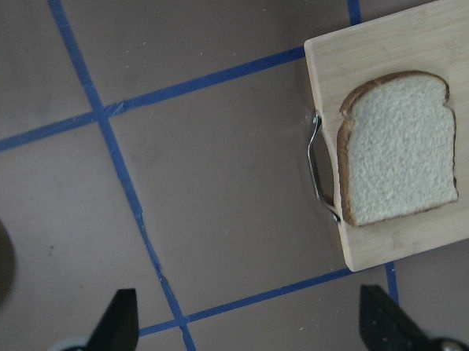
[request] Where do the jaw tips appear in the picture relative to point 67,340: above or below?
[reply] above
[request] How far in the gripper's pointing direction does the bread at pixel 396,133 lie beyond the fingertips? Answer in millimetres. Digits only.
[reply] 171
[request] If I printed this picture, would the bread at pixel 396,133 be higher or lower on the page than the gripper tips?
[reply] higher
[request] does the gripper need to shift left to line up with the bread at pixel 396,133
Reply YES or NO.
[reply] NO
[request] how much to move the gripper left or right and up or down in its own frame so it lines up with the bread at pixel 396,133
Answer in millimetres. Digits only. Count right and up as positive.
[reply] (146, 70)
